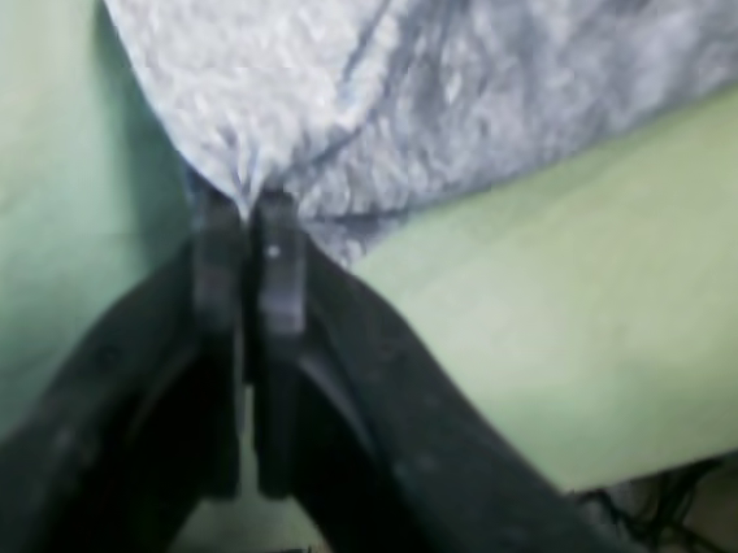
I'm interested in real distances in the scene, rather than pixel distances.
The spot at pixel (521,87) and the spot at pixel (12,531) are 171mm apart.
The spot at pixel (82,299) and the spot at pixel (507,140) are 127mm apart.
The spot at pixel (409,461) and the spot at pixel (26,177) are 172mm apart.
The z-distance from the camera to the spot at pixel (12,531) is 56mm.
